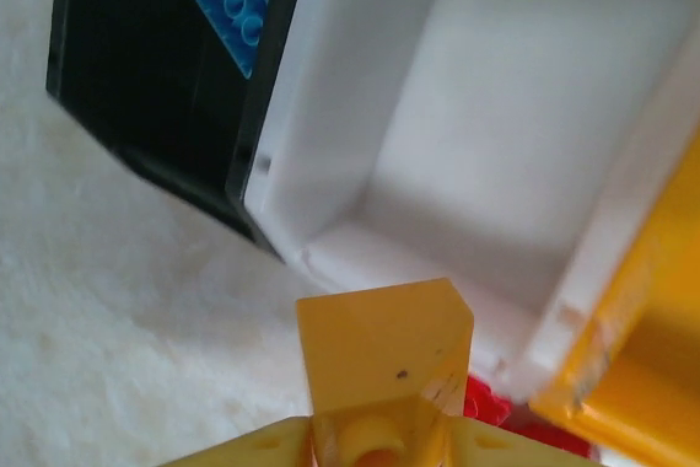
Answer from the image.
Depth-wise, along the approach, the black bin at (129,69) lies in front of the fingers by 18.7 centimeters.
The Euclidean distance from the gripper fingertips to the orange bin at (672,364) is 15.7 centimeters.
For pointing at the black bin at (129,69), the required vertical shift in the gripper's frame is up.
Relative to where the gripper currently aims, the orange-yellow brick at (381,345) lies 0.0 centimeters right and 2.1 centimeters up.
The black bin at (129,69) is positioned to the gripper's left.
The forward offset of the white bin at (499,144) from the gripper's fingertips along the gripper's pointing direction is 14.2 centimeters.
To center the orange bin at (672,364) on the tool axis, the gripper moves 12.0 centimeters right and 5.1 centimeters down.
